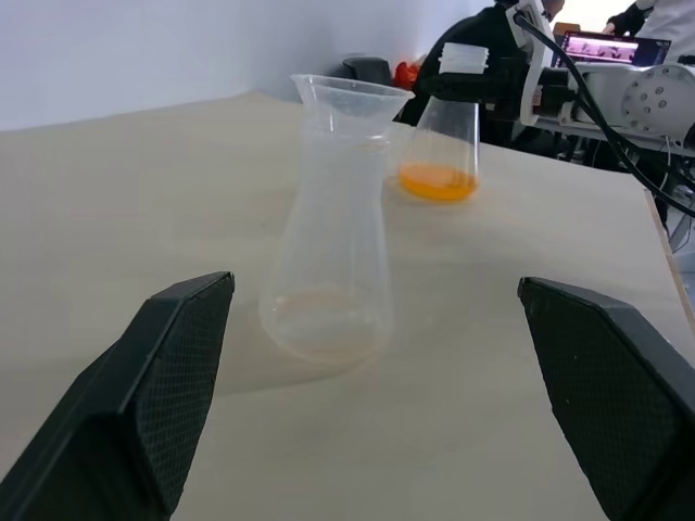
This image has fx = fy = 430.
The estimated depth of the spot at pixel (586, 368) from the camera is 7.5 cm.
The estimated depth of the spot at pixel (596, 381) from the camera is 7.2 cm.
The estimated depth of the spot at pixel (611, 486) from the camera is 6.8 cm.
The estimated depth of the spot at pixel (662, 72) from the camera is 31.8 cm.
